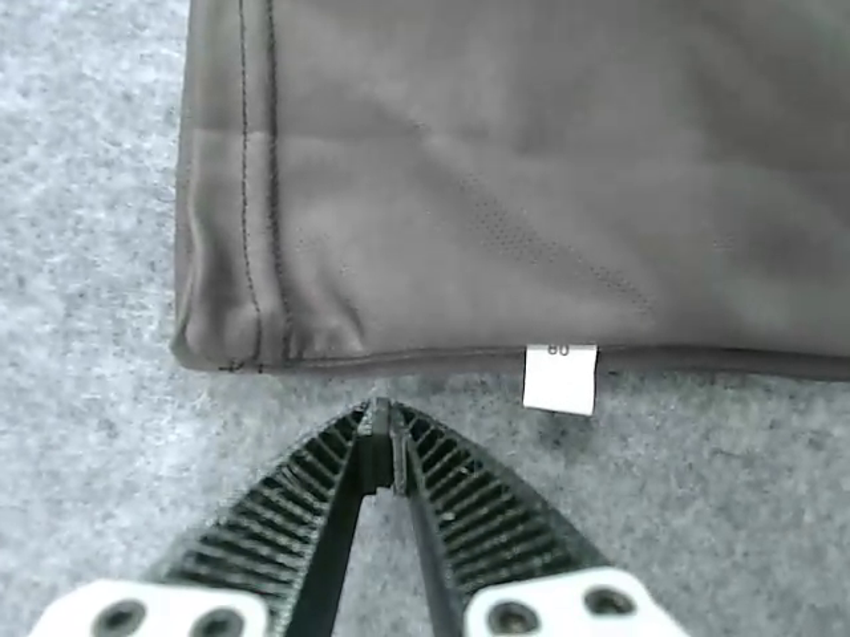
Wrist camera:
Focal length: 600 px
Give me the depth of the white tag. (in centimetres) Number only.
12.6

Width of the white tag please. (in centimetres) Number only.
1.4

